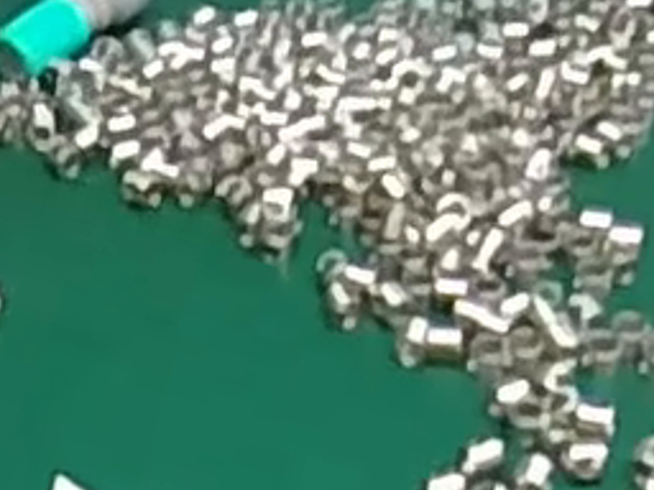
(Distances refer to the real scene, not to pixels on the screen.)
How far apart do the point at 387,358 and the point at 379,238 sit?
0.044 metres

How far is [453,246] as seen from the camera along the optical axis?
49.1 centimetres

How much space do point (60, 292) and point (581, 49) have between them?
198 mm

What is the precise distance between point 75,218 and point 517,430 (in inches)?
6.52

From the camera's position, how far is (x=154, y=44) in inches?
23.17

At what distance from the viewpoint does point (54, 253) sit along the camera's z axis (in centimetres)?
51.8

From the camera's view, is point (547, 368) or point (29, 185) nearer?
point (547, 368)

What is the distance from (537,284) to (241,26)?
0.169 meters

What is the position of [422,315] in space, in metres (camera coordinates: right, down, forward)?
(0.027, 0.019, 0.472)

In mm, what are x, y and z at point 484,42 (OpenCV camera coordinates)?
(54, -70, 580)

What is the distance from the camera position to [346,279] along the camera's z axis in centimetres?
48.7

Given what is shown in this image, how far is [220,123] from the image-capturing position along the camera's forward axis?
0.547 meters

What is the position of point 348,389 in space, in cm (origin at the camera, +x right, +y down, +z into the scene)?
(0.6, 3.9, 46.5)

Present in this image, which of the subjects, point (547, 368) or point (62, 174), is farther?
point (62, 174)

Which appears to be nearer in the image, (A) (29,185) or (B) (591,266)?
(B) (591,266)

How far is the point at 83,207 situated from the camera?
53.2cm

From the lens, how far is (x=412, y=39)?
0.584 meters

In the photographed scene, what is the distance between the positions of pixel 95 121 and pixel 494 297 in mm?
156

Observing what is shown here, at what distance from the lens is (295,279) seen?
0.497m

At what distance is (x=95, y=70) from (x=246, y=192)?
8.8cm

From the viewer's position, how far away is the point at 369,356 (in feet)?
1.546
